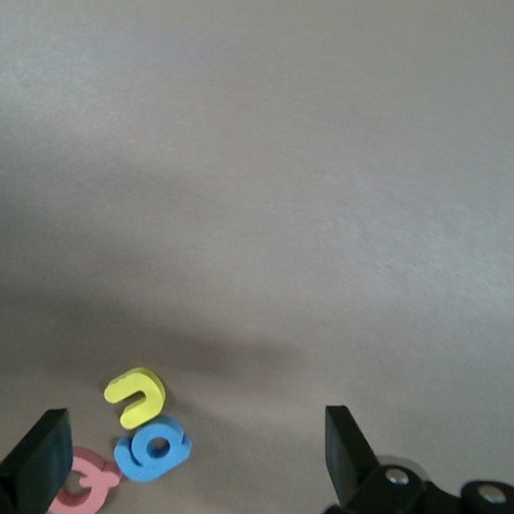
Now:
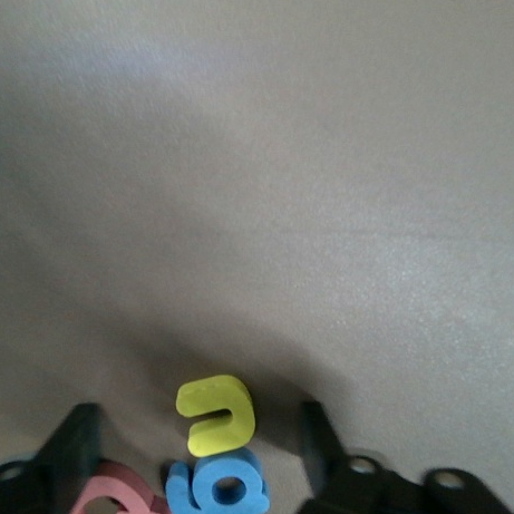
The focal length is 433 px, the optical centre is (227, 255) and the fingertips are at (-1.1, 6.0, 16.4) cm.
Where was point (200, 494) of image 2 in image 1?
[138, 455]
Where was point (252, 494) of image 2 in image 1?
[175, 447]
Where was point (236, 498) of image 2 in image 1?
[165, 452]
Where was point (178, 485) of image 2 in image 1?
[122, 452]
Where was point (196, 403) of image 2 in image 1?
[118, 391]
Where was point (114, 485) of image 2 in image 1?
[75, 461]
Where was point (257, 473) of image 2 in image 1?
[174, 431]
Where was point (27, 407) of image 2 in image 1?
[9, 424]
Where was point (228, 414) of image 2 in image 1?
[143, 394]
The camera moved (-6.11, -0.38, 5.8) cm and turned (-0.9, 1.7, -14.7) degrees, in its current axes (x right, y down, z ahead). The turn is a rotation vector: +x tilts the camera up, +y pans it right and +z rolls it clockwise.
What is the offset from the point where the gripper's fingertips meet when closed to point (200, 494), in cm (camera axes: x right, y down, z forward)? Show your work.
Match in image 1: (138, 455)
Lens distortion: small
Corrected for the turn = (138, 455) rotated by (0.9, -1.7, 14.7) degrees = (78, 418)
Parallax in x = 78 - 200 = -122 px
Pixels from centre = 78 - 227 = -149 px
Depth = (focal length * move right - pixels from centre * move ahead) / parallax = (433 * (-6.11) - (-149) * 5.8) / (-122) = (-2645.63 - (-864.2)) / (-122) = -1781.43 / (-122) = 14.6 cm
Right of the camera = (x - centre x) * depth / focal length = (200 - 227) * 14.6 / 433 = -0.9 cm
Down from the camera = (y - centre y) * depth / focal length = (494 - 255) * 14.6 / 433 = 8.1 cm
From the fingertips = (right, down, depth) - fingertips = (-0.9, 8.1, 14.6) - (-1.1, 6.0, 16.4) = (0.2, 2.1, -1.8) cm
Would closing now pinch that exact spot? no
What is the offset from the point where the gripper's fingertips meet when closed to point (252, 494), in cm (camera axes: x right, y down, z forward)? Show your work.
Match in image 1: (175, 447)
Lens distortion: small
Corrected for the turn = (175, 447) rotated by (0.9, -1.7, 14.7) degrees = (116, 419)
Parallax in x = 116 - 252 = -136 px
Pixels from centre = 116 - 227 = -111 px
Depth = (focal length * move right - pixels from centre * move ahead) / parallax = (433 * (-6.11) - (-111) * 5.8) / (-136) = (-2645.63 - (-643.8)) / (-136) = -2001.83 / (-136) = 14.7 cm
Right of the camera = (x - centre x) * depth / focal length = (252 - 227) * 14.7 / 433 = 0.8 cm
Down from the camera = (y - centre y) * depth / focal length = (494 - 255) * 14.7 / 433 = 8.1 cm
From the fingertips = (right, down, depth) - fingertips = (0.8, 8.1, 14.7) - (-1.1, 6.0, 16.4) = (1.9, 2.1, -1.7) cm
Would closing now pinch that exact spot? no
